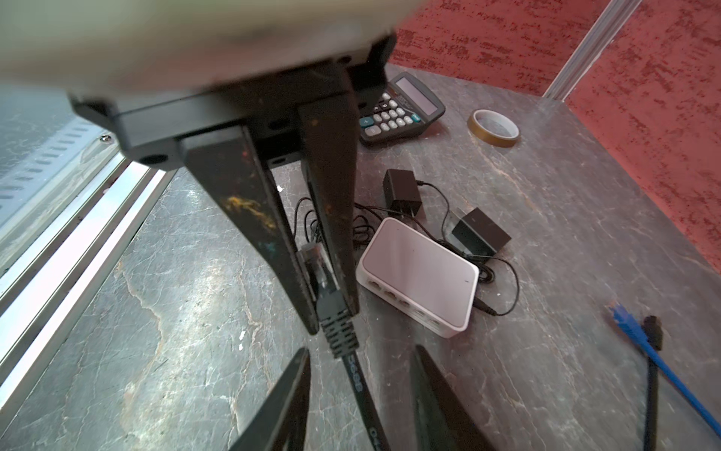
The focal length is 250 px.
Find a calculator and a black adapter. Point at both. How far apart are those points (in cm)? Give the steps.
Calculator: at (409, 107), depth ~ 40.8 cm
Black adapter: at (401, 193), depth ~ 29.2 cm
Gap in the image plane ~ 14.4 cm
Depth gap = 40.8 - 29.2 = 11.6 cm
Distance = sqrt(gap in the image plane**2 + depth gap**2) = sqrt(14.4**2 + 11.6**2) = 18.5 cm
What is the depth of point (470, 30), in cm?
57.7
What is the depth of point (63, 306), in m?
0.189
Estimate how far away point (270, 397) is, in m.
0.070
